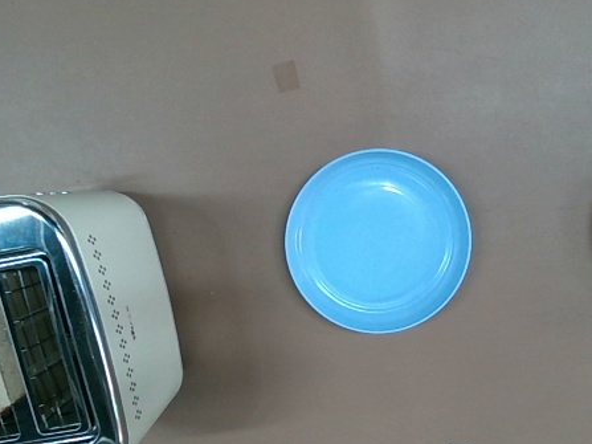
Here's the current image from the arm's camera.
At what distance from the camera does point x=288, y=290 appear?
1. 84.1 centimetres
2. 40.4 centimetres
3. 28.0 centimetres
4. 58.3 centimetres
4.
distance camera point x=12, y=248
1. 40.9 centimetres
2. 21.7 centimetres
1.
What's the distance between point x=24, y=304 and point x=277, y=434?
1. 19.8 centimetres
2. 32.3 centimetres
2.
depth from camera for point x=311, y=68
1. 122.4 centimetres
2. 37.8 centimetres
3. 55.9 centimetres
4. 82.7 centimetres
3.
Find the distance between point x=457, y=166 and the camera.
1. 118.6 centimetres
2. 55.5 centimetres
2.
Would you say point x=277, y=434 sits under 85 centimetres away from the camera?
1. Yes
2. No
1.
